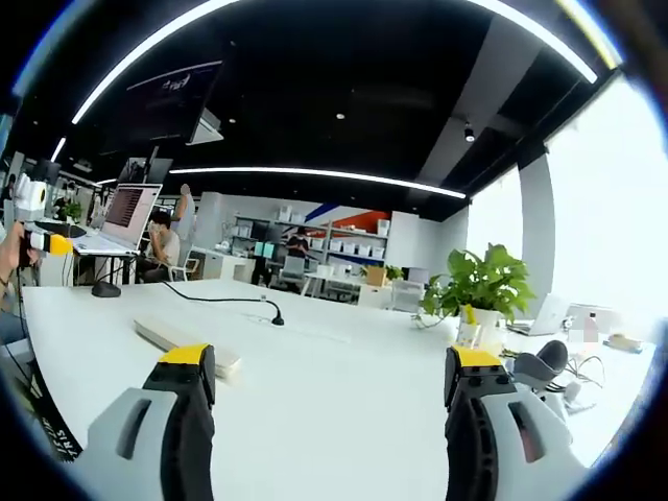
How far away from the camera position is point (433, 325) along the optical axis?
86.7 cm

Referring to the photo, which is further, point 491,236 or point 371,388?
point 491,236

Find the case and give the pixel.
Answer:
[183, 342]

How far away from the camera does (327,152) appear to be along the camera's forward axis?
3645 millimetres

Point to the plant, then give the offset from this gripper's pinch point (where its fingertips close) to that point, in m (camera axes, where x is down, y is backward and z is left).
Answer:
[478,292], offset (0.087, -0.480, -0.481)

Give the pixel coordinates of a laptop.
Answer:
(120, 219)

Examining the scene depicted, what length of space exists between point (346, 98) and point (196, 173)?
4339 mm

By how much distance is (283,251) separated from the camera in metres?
4.92

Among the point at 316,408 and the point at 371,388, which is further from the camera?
the point at 371,388

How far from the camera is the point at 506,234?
2.40m

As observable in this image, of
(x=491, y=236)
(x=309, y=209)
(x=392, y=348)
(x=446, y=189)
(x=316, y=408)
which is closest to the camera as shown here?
(x=316, y=408)

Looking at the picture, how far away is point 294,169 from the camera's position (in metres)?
3.95

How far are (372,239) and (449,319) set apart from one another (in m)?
4.17

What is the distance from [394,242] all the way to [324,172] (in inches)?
91.31

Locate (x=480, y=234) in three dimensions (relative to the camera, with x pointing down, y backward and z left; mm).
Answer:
(-277, -3154, -2564)

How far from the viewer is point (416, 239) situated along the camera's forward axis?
195.89 inches

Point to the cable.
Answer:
(224, 301)

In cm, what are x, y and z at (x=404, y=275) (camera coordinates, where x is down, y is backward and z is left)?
(39.4, -336.8, -116.3)

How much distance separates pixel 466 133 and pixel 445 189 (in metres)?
1.79

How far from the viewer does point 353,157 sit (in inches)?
144.12

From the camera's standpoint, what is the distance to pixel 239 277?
3.72m
